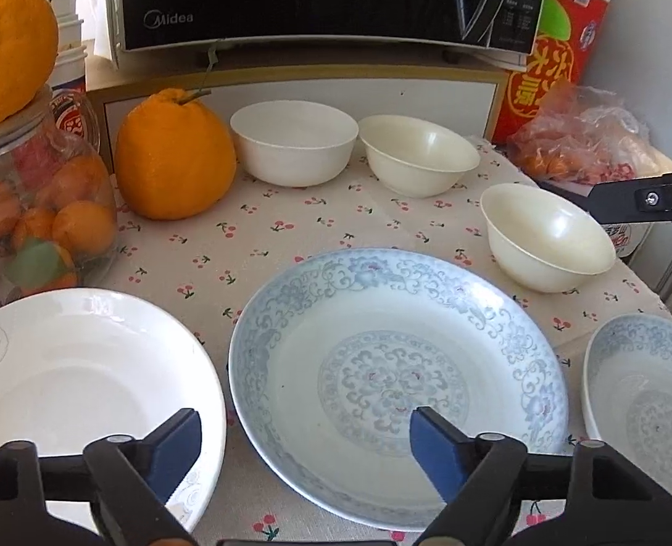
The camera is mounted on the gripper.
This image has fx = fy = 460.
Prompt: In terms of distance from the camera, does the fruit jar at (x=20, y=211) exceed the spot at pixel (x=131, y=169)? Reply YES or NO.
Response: NO

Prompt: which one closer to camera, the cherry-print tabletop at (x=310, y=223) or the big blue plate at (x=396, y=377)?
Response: The big blue plate

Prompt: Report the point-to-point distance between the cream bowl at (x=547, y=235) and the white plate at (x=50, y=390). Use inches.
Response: 14.9 inches

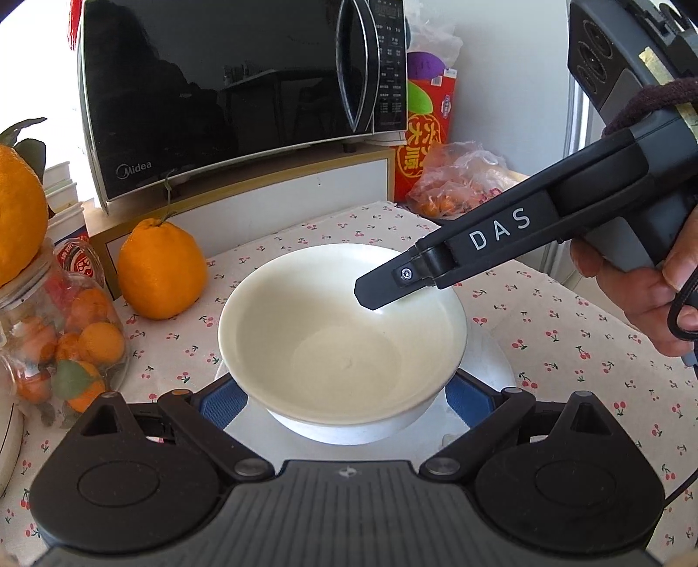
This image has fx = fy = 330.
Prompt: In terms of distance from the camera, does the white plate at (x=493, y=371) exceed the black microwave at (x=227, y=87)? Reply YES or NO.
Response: NO

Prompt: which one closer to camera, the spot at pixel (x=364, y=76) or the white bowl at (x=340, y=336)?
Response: The white bowl at (x=340, y=336)

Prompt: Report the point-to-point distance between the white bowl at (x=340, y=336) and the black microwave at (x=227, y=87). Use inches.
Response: 12.1 inches

